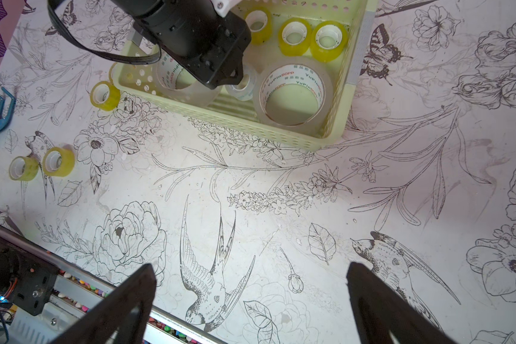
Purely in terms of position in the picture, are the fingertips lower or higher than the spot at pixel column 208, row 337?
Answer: higher
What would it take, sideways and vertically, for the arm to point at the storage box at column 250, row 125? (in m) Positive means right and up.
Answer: [-0.004, 0.023]
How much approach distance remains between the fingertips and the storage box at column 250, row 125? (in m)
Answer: 0.151
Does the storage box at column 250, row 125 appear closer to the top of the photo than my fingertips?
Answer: yes
